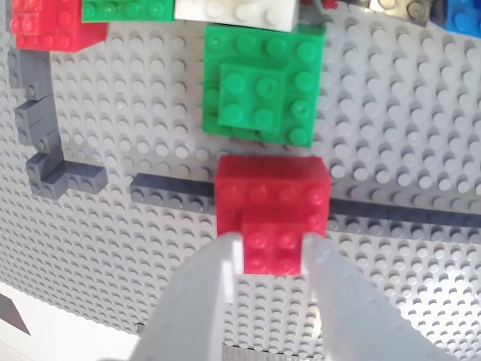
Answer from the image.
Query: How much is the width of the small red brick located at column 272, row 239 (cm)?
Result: About 3.4 cm.
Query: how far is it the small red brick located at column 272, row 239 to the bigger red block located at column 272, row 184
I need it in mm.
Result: About 16 mm.
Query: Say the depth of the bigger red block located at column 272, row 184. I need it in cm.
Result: About 12.0 cm.
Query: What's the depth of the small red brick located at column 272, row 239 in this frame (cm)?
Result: About 11.6 cm.
